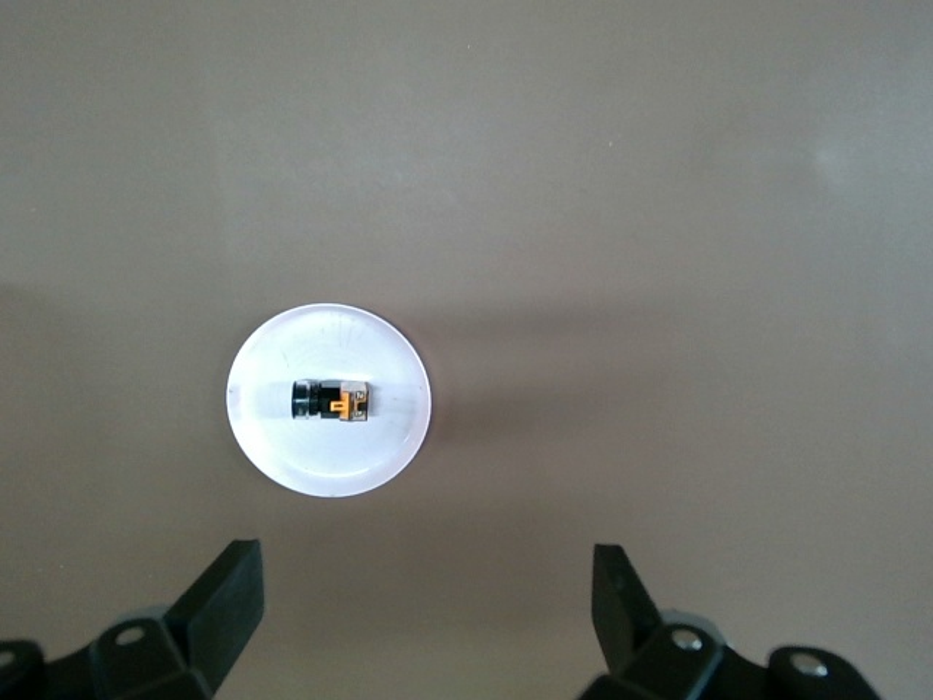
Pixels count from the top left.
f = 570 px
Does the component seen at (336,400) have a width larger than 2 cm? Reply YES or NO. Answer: YES.
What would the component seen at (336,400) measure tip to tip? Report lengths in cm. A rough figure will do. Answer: 7 cm.
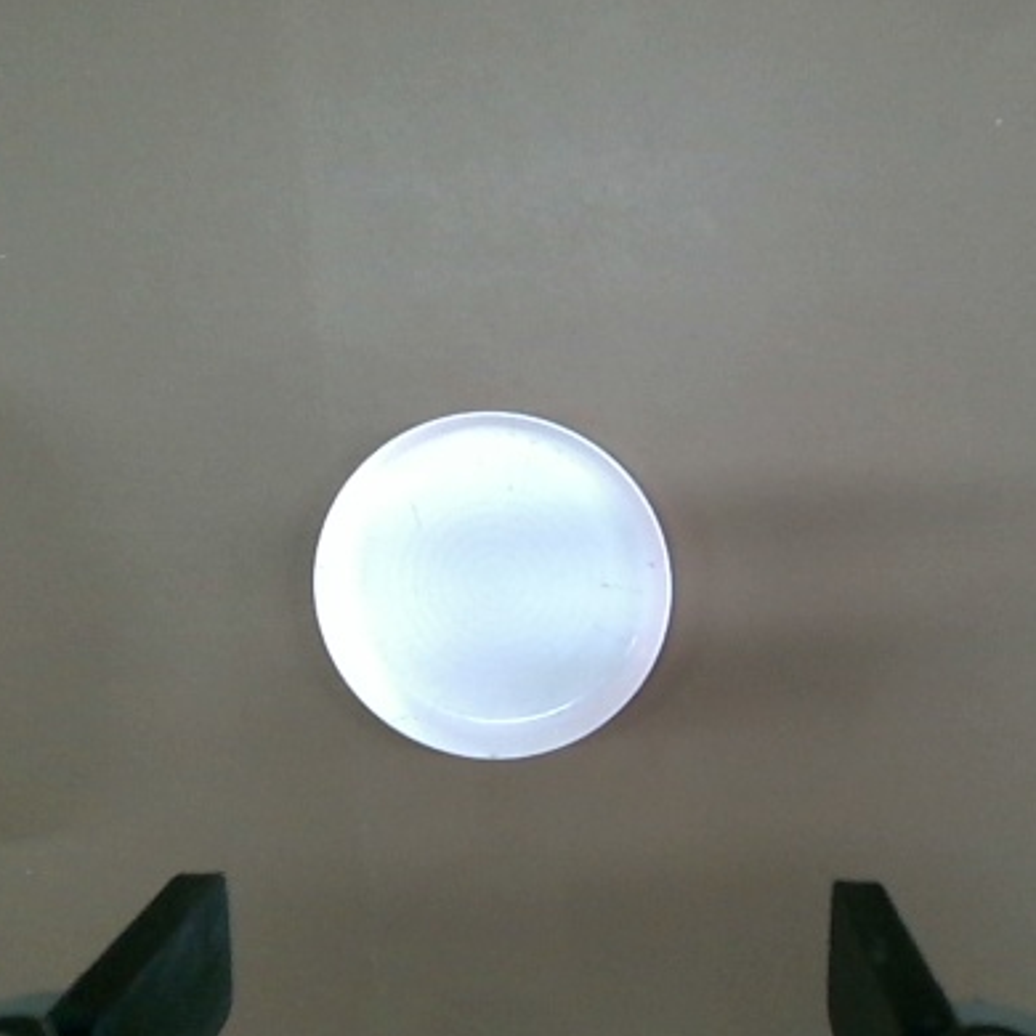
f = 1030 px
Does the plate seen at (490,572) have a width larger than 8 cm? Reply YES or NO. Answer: YES.
